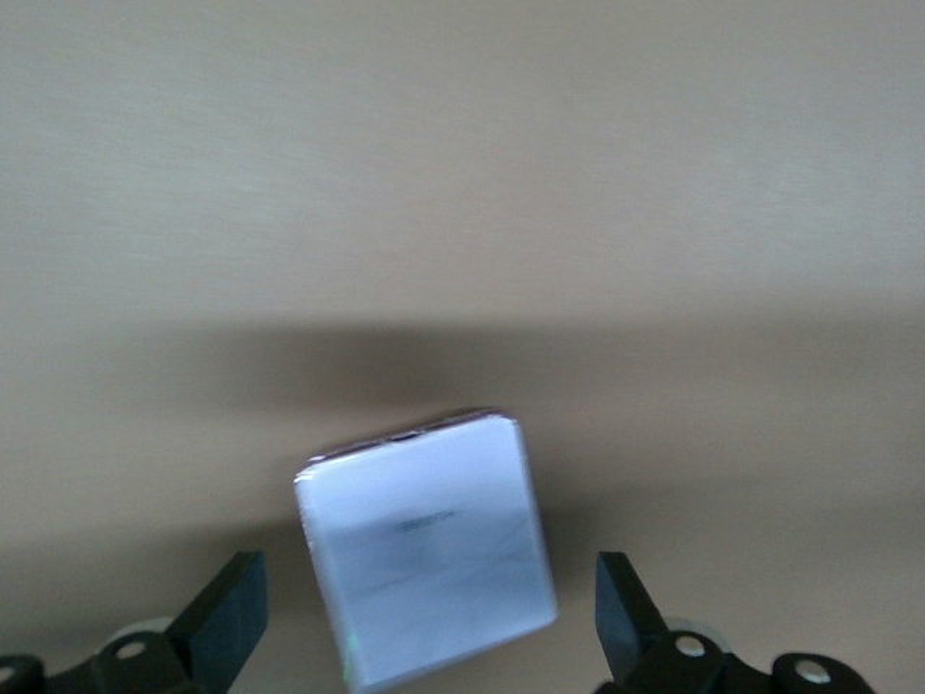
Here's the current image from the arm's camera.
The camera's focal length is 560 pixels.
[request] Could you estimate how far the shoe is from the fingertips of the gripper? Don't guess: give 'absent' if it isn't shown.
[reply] absent
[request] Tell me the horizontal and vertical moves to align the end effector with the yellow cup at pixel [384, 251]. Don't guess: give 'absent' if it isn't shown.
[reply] absent
